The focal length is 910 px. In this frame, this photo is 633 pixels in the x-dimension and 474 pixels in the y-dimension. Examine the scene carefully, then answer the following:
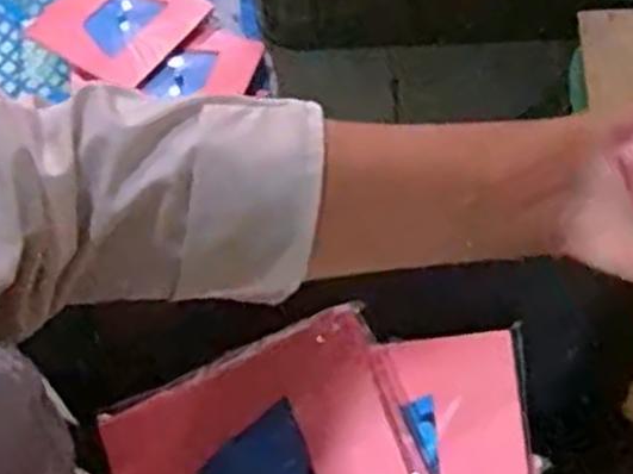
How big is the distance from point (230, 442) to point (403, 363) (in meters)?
0.090

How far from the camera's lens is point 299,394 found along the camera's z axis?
44.7cm

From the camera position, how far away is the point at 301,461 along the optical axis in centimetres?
44.9

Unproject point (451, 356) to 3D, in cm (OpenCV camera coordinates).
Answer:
(6.6, 5.6, 44.2)

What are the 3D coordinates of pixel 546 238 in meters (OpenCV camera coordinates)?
(0.095, 0.000, 0.372)

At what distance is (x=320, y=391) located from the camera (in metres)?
0.445

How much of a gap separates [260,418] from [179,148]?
0.508ft

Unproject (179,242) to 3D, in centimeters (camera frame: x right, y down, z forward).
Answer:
(-5.2, 0.1, 36.3)

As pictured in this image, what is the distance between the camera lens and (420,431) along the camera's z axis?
44.3 centimetres

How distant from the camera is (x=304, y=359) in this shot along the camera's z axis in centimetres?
44.6

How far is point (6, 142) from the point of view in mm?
322

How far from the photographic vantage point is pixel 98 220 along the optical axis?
352 millimetres

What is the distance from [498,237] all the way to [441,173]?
0.037m

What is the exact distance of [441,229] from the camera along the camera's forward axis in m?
0.377

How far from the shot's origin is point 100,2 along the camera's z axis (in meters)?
0.997
